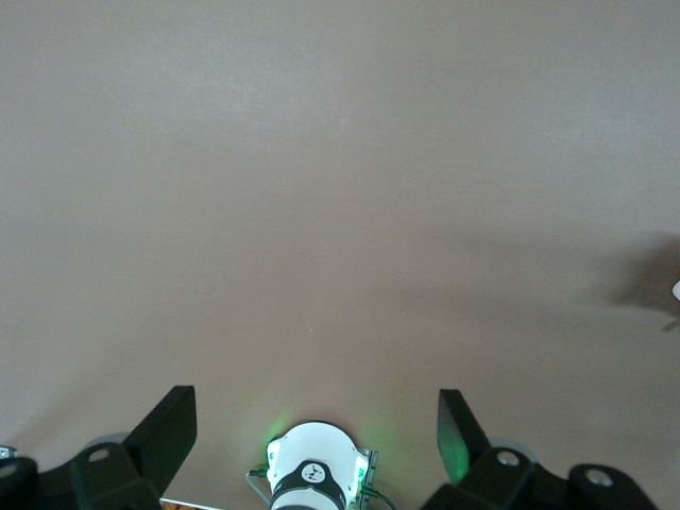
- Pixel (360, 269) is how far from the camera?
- Roughly 64.6 centimetres.
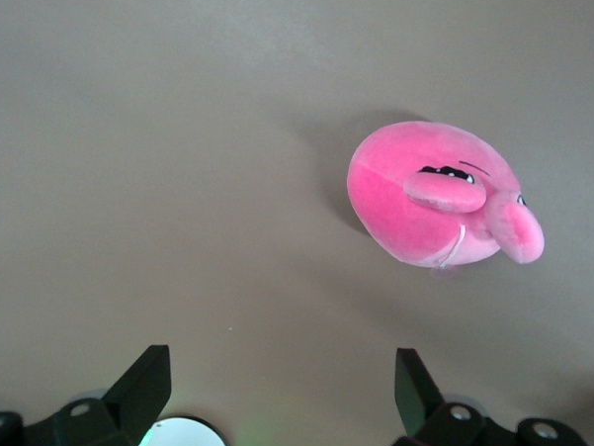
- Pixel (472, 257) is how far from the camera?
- Roughly 36.8 centimetres.
